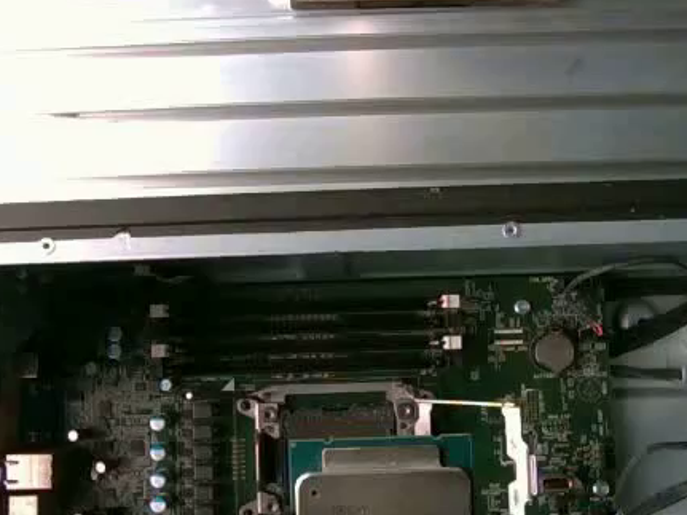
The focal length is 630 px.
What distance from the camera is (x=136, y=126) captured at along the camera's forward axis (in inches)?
14.39

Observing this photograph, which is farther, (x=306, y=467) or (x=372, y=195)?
(x=372, y=195)

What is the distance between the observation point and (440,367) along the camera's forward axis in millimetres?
321

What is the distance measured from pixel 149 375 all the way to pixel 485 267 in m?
0.182

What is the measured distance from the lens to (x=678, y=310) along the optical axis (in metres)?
0.333

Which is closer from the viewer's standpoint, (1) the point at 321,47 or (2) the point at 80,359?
(2) the point at 80,359

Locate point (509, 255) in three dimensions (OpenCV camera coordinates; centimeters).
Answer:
(7.4, -0.1, 28.1)

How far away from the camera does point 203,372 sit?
0.329 meters

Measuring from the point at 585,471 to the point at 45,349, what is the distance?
0.288 m

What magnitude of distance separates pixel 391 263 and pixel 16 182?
226mm

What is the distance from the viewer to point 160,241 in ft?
0.616

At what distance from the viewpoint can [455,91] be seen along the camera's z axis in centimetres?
36.3

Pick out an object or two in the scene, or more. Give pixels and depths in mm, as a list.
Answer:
- green motherboard (157, 432): 325 mm

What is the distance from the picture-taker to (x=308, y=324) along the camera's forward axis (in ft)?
1.084

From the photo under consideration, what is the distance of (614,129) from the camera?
0.357 meters

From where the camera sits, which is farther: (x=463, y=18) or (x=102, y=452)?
(x=463, y=18)

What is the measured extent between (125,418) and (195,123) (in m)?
0.168

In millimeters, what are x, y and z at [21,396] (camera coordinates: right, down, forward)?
(-164, 71, 316)
